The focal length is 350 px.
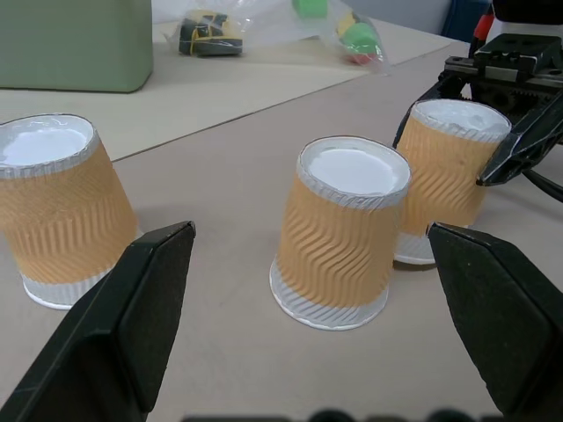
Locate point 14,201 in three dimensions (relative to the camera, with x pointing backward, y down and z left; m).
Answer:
(-0.158, -0.005, 0.122)

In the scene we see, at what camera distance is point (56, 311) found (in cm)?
18.8

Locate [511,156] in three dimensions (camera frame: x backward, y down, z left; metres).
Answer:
(-0.175, -0.029, -0.117)

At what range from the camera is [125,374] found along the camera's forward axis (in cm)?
6.2

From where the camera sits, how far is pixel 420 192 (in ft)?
0.67

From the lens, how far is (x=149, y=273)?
7.0 cm

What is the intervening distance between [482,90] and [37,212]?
272 mm

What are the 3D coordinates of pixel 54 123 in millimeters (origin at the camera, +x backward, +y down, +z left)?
(-176, -46, 116)

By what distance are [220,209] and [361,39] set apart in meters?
0.40

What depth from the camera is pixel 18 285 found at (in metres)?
0.20

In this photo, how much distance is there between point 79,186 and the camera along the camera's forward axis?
0.17 m

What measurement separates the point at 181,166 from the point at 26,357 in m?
0.17

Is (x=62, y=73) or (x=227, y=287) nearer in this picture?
(x=227, y=287)

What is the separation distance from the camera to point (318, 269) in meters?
0.17

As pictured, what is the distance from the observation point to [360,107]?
0.41 metres

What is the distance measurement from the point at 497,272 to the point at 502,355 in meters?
0.02

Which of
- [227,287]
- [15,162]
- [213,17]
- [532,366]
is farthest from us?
[213,17]

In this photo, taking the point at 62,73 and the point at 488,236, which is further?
the point at 62,73

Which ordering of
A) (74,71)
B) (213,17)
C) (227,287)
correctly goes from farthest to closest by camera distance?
1. (213,17)
2. (74,71)
3. (227,287)

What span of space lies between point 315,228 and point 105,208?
110mm

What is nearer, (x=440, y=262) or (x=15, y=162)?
(x=440, y=262)

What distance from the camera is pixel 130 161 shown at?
0.982 ft
